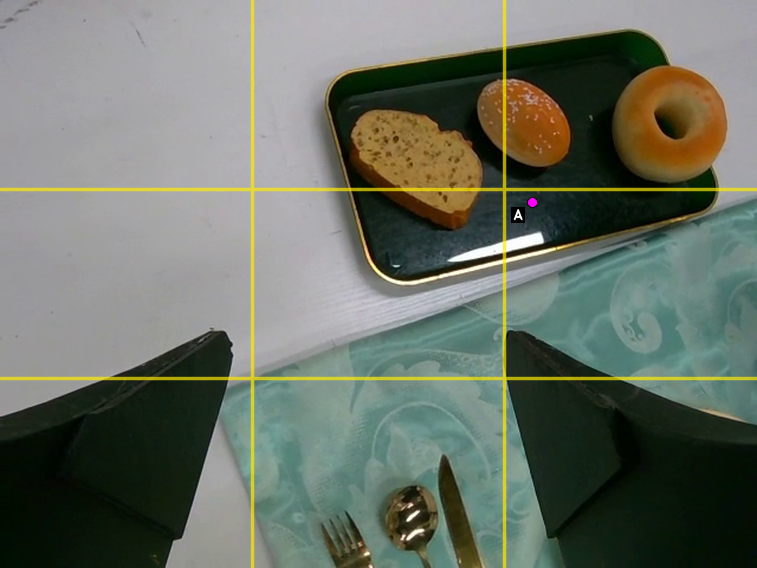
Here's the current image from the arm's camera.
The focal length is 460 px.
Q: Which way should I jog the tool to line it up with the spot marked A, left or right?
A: Hmm, right.
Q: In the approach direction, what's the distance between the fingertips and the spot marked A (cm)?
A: Roughly 21.9 centimeters.
